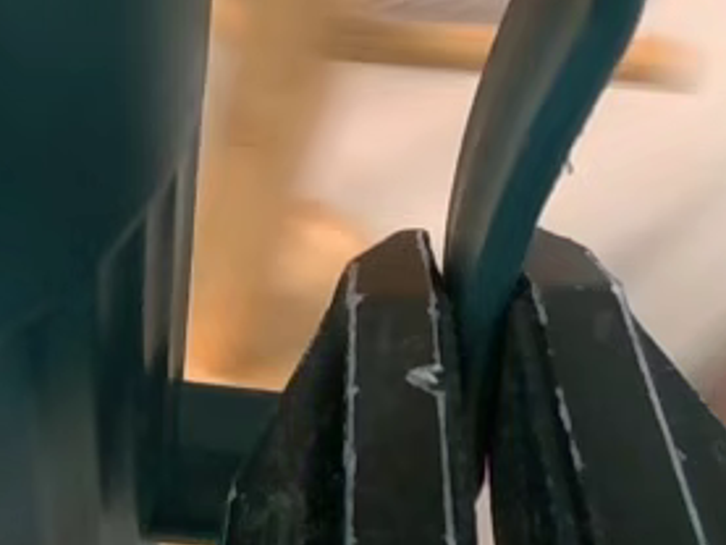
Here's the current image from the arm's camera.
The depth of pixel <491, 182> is 8 cm.
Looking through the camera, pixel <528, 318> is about 8 cm away.
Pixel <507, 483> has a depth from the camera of 8 cm.
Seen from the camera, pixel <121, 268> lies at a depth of 8 cm.
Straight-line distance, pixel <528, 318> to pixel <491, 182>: 1 cm.
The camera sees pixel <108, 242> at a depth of 8 cm.
